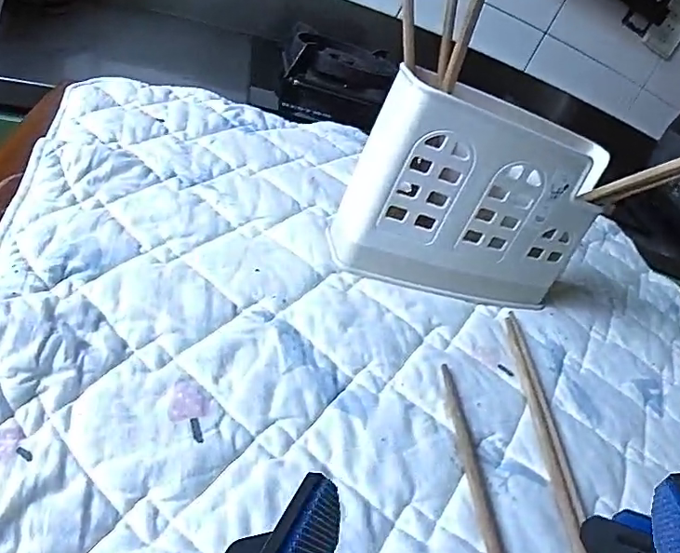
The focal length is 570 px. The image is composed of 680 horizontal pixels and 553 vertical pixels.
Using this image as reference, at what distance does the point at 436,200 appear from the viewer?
0.392 metres

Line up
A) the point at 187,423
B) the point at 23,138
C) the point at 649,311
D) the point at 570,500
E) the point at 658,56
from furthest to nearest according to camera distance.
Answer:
1. the point at 658,56
2. the point at 649,311
3. the point at 23,138
4. the point at 570,500
5. the point at 187,423

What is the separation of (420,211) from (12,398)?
0.284 metres

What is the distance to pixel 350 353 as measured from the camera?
0.338 meters

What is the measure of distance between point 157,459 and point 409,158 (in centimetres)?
24.1

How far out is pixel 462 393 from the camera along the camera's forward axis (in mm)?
342

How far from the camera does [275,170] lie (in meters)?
0.518

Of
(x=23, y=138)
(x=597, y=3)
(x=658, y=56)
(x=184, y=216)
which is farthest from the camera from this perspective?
(x=658, y=56)

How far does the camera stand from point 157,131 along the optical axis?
503 millimetres

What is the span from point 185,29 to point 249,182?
61.6 centimetres

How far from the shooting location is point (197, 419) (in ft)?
0.858

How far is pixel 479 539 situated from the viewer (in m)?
0.249

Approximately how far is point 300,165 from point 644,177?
312 millimetres

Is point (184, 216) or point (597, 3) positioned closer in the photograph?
point (184, 216)

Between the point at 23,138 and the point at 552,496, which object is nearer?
the point at 552,496

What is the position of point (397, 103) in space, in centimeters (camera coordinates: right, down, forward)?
(3.4, -11.5, 37.0)

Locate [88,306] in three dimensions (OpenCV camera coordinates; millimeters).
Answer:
(-141, 13, 296)

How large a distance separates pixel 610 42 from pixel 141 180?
1.185 meters

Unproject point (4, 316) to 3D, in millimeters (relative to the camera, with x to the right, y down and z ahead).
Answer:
(-172, 14, 253)

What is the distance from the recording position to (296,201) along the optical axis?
48.4cm

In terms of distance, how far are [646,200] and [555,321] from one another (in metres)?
0.857

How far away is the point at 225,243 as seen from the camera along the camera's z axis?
1.287ft

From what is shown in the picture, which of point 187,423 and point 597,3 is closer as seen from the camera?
point 187,423
